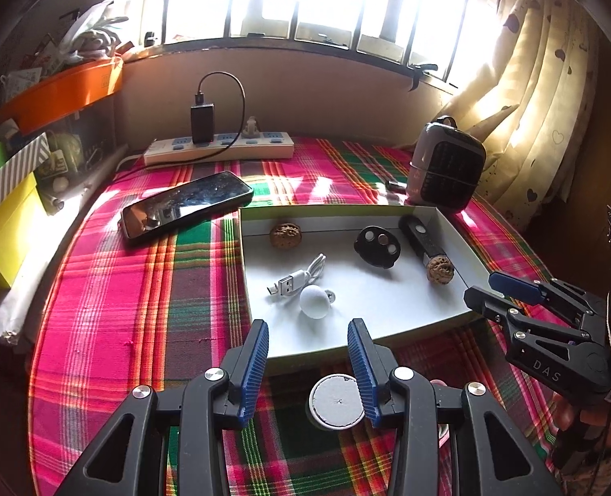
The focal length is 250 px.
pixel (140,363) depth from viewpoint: 14.2 cm
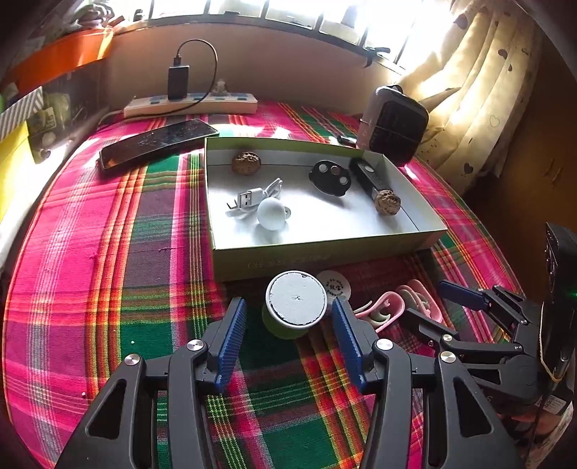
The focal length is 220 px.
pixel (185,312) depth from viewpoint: 12.7 cm
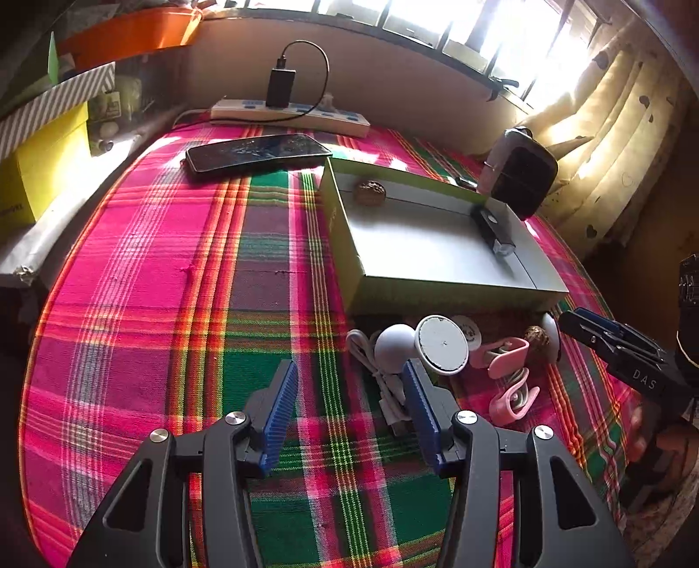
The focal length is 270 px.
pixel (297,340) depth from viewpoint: 14.8 cm
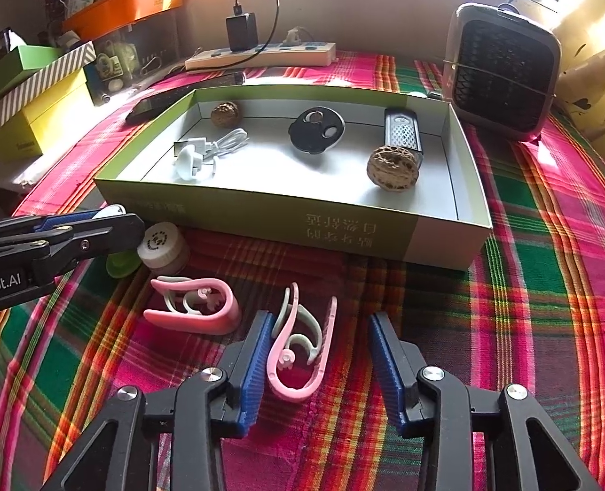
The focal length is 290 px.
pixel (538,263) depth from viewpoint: 13.8 cm
